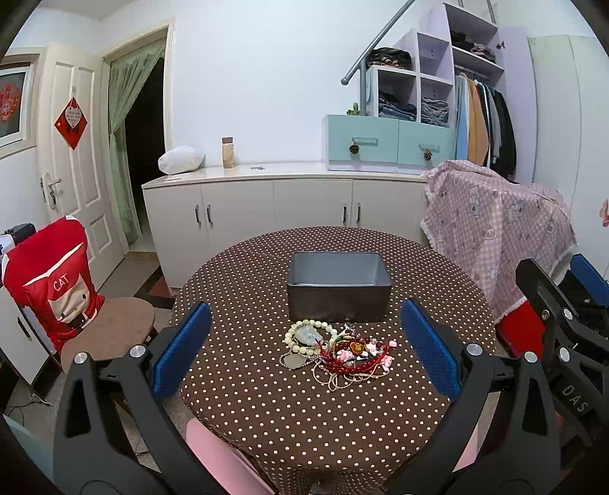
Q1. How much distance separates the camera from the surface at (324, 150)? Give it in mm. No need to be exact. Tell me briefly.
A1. 1234 millimetres.

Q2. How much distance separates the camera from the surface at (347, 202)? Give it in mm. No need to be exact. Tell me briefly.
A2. 1105 millimetres.

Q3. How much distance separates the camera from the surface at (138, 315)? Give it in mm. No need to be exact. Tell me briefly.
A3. 641 millimetres.

